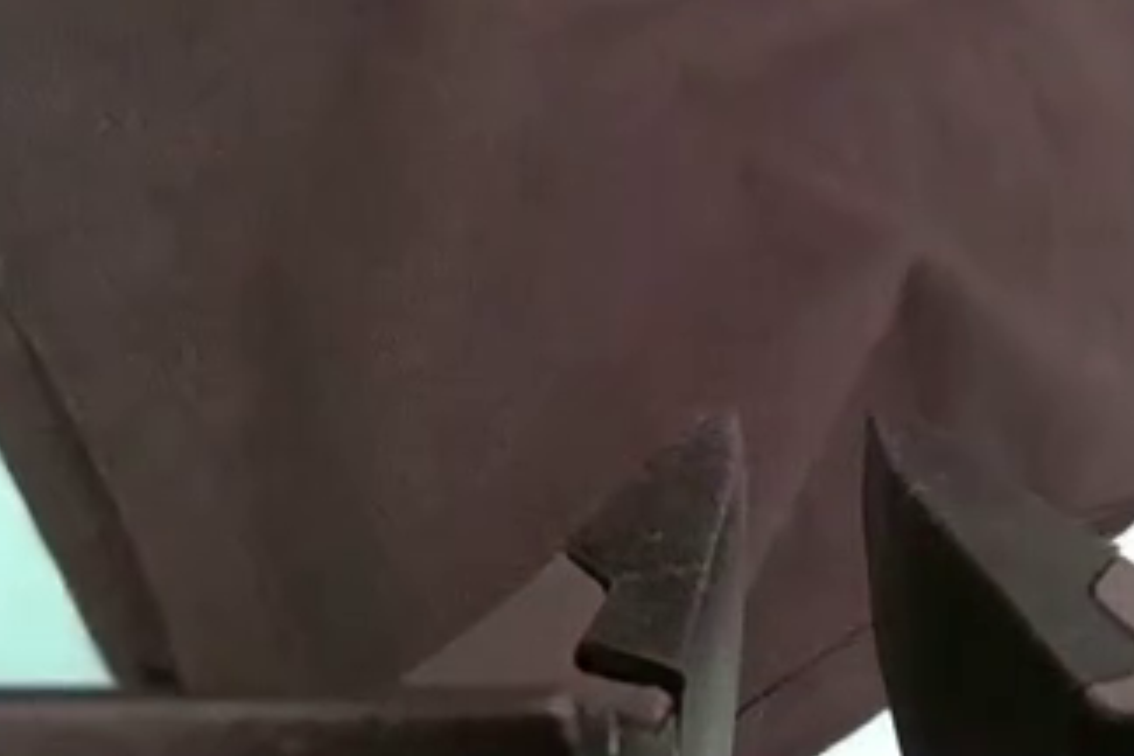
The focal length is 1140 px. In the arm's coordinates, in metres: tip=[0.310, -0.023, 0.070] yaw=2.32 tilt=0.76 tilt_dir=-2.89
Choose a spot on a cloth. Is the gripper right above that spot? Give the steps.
Cloth: pixel (481, 33)
Where the gripper would land: (572, 507)
Gap right in the picture ≈ -0.020 m
Gap up in the picture ≈ 0.071 m
Picture right, in the arm's axes = (cos(yaw), sin(yaw)) = (cos(2.32), sin(2.32)) = (-0.681, 0.732)
Picture up, in the arm's axes = (-sin(yaw), cos(yaw)) = (-0.732, -0.681)
Move = gap right × picture right + gap up × picture up = -0.020 × (-0.681, 0.732) + 0.071 × (-0.732, -0.681) = (-0.038, -0.063) m
Goal = tip + move = (0.310, -0.023) + (-0.038, -0.063) = (0.272, -0.086) m
Distance to move = √((-0.038)² + (-0.063)²) = 0.074 m
Lined up (within 0.02 m)? 0.074 ≥ 0.02, so no
